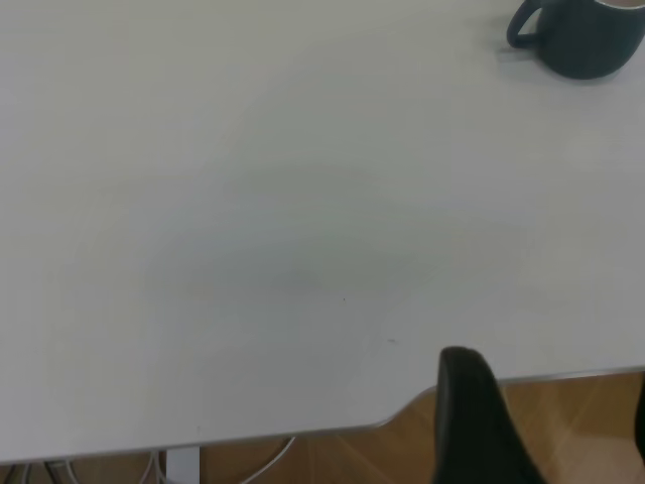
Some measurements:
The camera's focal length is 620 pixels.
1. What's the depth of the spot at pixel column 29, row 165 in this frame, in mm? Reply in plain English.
Looking through the camera, the spot at pixel column 29, row 165 is about 521 mm away.
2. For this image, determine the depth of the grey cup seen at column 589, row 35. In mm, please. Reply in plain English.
The picture puts the grey cup seen at column 589, row 35 at a depth of 532 mm.
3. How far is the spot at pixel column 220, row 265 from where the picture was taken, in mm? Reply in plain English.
The spot at pixel column 220, row 265 sits 490 mm from the camera.
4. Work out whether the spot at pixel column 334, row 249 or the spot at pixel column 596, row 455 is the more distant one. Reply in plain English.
Between the spot at pixel column 334, row 249 and the spot at pixel column 596, row 455, the greater distance from the camera belongs to the spot at pixel column 596, row 455.
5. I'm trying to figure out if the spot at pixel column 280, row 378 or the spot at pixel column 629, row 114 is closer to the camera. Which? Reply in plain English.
Of the spot at pixel column 280, row 378 and the spot at pixel column 629, row 114, nearest the camera position is the spot at pixel column 280, row 378.
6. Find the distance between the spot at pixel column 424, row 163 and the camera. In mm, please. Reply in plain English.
Relative to the camera, the spot at pixel column 424, row 163 sits at a depth of 537 mm.
